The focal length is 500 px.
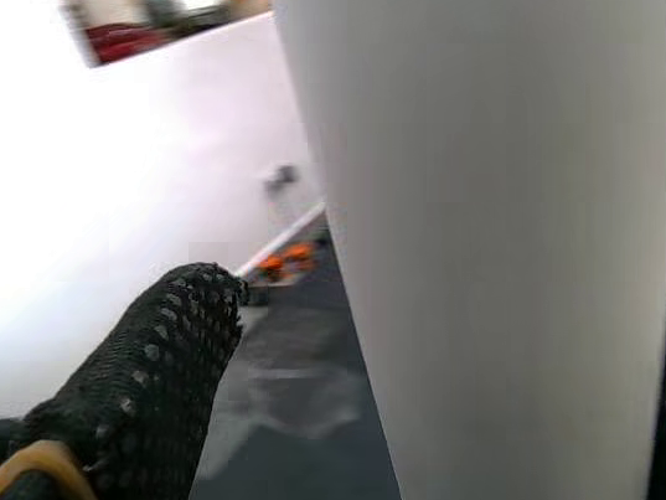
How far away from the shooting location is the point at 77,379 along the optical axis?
0.06 meters

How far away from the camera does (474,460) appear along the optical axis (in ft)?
0.20

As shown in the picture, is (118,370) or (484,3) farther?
(118,370)

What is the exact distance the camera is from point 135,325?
0.237 feet

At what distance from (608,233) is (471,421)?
0.03 metres

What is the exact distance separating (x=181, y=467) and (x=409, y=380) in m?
0.03

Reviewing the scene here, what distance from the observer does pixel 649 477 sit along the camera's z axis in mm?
63

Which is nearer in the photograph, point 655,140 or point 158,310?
point 655,140

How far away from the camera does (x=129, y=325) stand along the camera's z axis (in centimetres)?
7.3

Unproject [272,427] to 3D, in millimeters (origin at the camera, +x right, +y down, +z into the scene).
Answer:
(-38, 111, 319)

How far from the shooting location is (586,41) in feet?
0.13

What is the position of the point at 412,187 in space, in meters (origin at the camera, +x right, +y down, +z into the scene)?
(0.008, -0.006, 0.049)

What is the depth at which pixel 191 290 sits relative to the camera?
83 millimetres

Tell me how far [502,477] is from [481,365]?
0.02 meters

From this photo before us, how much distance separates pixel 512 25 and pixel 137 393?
5.7 centimetres

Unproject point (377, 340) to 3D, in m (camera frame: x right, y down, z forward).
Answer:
(0.006, 0.011, 0.062)

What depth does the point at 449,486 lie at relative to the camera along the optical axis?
0.07 meters

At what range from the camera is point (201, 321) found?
82mm

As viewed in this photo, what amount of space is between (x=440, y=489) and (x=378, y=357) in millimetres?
21

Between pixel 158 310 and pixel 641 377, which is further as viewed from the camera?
pixel 158 310

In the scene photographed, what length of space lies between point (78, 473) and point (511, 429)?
0.159 ft
